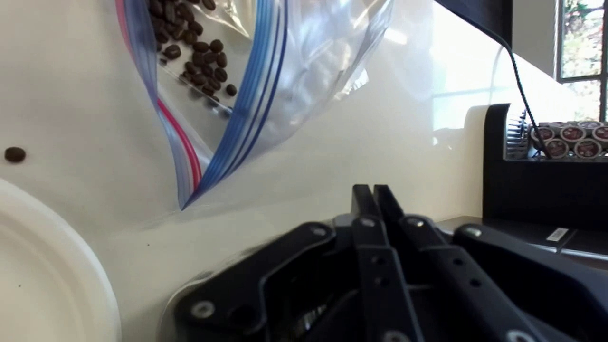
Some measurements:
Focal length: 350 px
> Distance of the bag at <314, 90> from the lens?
0.204 m
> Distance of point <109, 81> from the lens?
0.204 m
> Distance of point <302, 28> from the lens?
0.184 m
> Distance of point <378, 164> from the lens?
0.427 m
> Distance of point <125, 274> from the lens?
0.216 m
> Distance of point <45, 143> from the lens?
0.183 m
